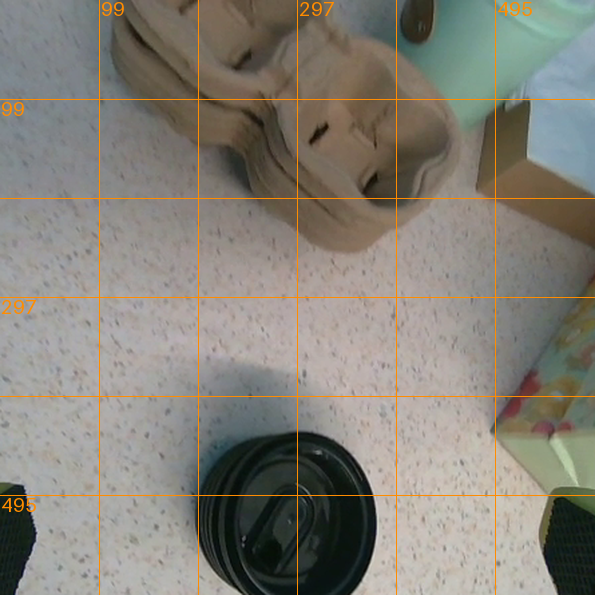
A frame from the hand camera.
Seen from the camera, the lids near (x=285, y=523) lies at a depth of 27.8 cm.
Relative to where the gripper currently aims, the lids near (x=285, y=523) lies 0.2 cm right and 15.0 cm down.
